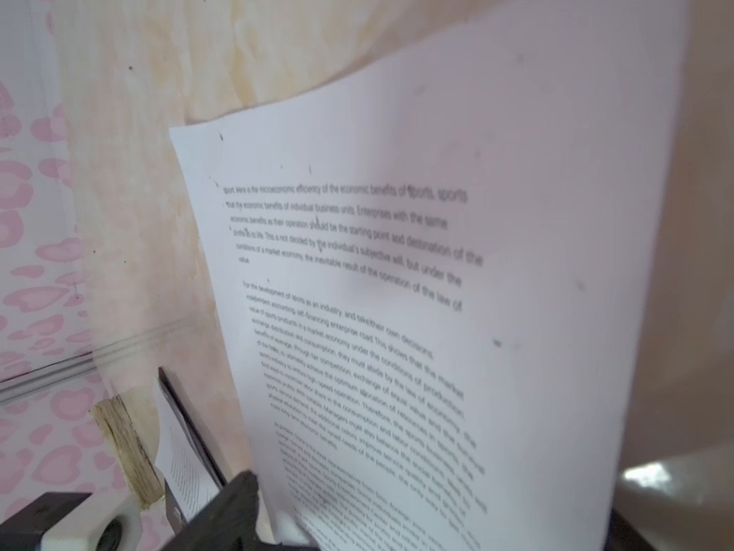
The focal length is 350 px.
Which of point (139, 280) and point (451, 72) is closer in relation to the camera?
point (451, 72)

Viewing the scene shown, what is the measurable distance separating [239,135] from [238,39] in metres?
0.03

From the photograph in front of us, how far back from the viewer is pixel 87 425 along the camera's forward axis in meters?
0.83

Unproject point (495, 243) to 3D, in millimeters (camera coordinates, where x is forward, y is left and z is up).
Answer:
(86, -33, 8)

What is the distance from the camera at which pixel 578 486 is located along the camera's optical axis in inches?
3.35

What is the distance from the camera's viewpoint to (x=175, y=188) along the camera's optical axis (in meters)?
0.23

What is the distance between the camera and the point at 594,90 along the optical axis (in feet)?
0.21

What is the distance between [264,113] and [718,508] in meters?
0.17

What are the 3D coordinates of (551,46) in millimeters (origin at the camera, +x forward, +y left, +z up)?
(69, -38, 43)

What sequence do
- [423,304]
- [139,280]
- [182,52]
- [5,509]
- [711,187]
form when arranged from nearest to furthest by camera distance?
[711,187], [423,304], [182,52], [139,280], [5,509]

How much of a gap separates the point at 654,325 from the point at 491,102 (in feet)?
0.19

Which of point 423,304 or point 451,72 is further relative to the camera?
point 423,304

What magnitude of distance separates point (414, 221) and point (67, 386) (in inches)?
40.78

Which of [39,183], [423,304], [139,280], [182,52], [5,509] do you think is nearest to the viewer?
[423,304]

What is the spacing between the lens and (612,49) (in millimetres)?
62

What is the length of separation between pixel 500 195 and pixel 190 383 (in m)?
0.33

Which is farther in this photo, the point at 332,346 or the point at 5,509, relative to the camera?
the point at 5,509

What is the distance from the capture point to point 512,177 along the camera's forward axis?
0.08 m

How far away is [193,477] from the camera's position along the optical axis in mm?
401

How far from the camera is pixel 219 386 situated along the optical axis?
0.896 ft

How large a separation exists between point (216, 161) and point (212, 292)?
0.269 ft

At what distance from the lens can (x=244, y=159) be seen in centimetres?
16.1

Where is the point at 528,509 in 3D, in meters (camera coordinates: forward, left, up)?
(0.098, -0.049, -0.066)
